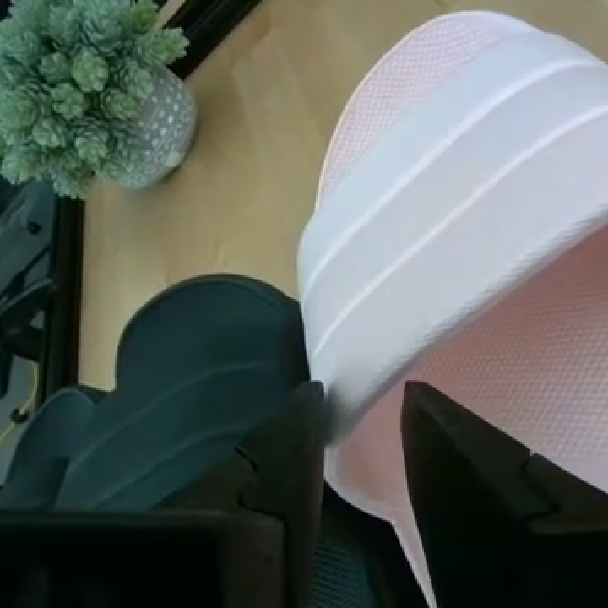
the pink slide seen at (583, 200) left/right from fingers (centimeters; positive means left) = -3.1
